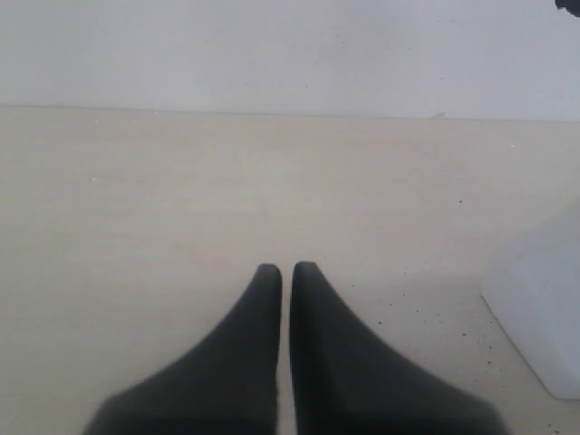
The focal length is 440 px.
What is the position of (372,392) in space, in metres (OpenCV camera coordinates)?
(0.011, 0.026, 0.059)

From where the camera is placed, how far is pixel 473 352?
0.354 m

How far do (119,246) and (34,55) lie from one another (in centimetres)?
38.2

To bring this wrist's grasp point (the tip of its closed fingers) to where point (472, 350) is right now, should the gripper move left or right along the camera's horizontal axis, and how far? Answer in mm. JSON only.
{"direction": "right", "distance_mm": 144}

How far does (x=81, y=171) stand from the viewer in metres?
0.539

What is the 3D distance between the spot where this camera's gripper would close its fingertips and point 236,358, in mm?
51

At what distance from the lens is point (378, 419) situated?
51mm

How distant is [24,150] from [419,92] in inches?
22.75

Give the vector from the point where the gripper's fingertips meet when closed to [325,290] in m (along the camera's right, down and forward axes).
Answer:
(0.007, -0.011, -0.021)

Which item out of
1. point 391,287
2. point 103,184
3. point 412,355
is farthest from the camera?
point 103,184

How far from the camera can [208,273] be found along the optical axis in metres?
0.408

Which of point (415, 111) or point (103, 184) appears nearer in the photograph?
point (103, 184)

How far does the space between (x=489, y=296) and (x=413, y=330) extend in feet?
0.271

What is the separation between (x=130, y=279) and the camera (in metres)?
0.396

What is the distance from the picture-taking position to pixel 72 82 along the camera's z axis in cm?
66.8

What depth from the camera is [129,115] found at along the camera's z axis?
68.3 cm

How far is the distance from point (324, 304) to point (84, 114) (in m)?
0.676

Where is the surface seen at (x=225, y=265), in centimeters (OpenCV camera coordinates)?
(-5.9, 6.4, 41.8)

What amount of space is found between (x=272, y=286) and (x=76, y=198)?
17.97 inches

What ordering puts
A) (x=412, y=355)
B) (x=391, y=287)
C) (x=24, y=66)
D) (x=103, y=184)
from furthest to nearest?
(x=24, y=66) > (x=103, y=184) > (x=391, y=287) > (x=412, y=355)

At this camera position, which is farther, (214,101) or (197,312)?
(214,101)

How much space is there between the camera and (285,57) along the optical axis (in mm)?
672

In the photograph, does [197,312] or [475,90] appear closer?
[197,312]

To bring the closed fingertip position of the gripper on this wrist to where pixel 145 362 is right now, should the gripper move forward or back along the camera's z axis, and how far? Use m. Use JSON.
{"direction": "forward", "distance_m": 0.209}

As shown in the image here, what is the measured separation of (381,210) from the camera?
0.511m

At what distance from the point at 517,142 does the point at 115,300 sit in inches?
24.07

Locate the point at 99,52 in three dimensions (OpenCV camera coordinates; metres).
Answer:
(-0.271, -0.209, 0.646)
